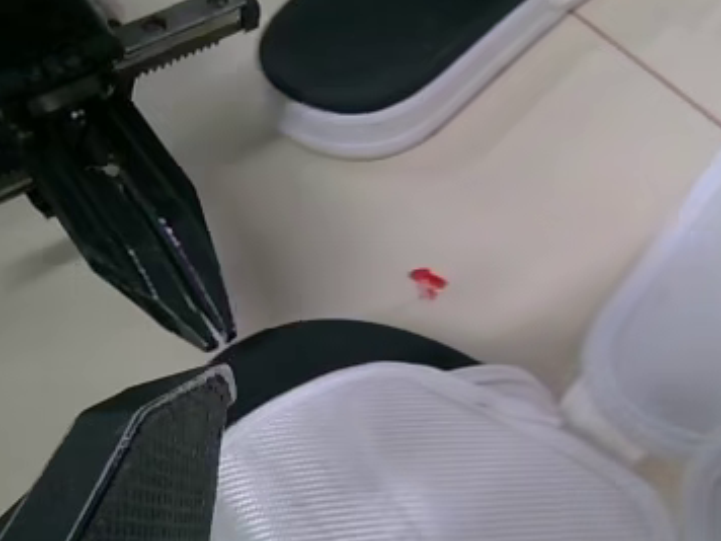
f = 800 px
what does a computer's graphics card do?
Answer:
it handles the work of drawing images and video for the screen.
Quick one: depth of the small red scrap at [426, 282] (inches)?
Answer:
10.1 in
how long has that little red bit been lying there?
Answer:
can't tell from a photo
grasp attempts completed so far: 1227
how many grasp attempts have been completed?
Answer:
1227 grasp attempts
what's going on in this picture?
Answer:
a black gripper reaches in from the left near a white ribbed item with a dark edge, with a rounded black and white object above and pale whitish things on the right.
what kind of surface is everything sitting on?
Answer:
it's a smooth, cream-coloured surface that looks like tile.
